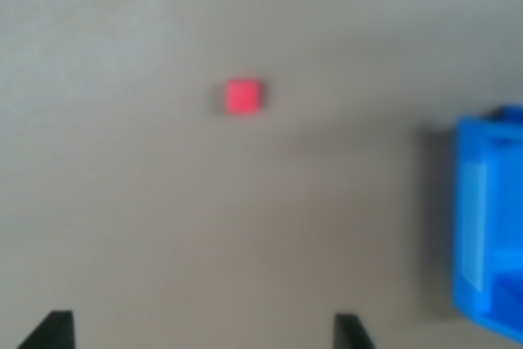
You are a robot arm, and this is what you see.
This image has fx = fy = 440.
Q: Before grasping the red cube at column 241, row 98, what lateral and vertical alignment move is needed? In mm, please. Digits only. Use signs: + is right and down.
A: [23, -118]
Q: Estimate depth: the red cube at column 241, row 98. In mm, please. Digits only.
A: 498
